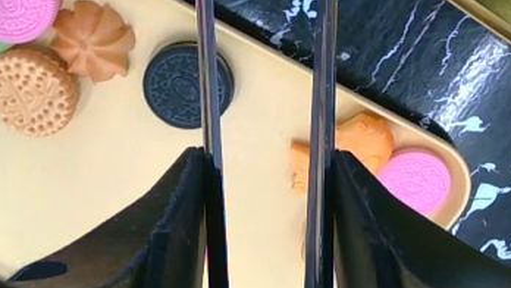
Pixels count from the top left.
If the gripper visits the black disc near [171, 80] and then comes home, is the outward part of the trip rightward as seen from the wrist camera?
no

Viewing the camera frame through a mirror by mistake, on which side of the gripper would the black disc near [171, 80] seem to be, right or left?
right

